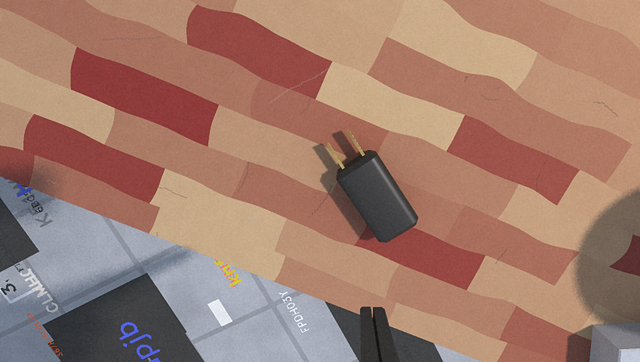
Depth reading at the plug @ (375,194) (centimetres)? 22.0 cm
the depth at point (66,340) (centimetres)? 26.6 cm
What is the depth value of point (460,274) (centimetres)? 24.9 cm
